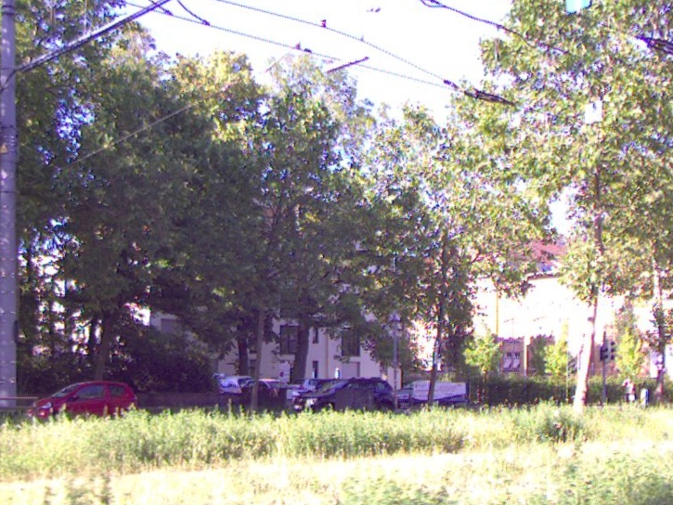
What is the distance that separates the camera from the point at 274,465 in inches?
477

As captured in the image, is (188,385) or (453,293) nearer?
(453,293)

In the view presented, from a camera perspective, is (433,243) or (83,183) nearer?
(83,183)

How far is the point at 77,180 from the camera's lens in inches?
960

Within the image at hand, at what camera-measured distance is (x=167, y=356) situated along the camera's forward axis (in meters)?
43.0

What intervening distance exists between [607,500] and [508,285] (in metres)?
24.0

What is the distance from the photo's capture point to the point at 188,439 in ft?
42.6

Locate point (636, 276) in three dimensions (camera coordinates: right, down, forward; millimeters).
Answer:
(14680, 1228, 46525)

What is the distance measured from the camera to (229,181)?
28295 mm

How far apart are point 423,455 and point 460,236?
55.6 feet

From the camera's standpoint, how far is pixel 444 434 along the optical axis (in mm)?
16326

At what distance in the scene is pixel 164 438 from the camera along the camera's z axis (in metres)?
12.7

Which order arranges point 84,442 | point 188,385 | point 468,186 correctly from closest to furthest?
point 84,442
point 468,186
point 188,385

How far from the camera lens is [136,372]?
42424mm

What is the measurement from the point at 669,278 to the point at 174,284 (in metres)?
22.8

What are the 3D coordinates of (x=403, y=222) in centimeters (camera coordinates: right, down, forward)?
(236, -99, 3390)

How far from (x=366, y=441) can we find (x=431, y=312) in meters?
21.4

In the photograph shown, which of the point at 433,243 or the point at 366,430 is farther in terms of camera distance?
the point at 433,243

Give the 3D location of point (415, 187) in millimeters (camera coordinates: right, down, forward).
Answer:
(2889, -2260, 35056)

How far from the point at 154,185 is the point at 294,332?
132ft

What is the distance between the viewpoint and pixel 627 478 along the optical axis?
303 inches

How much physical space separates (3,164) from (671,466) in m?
19.1

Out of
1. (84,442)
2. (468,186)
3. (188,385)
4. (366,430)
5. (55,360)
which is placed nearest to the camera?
(84,442)
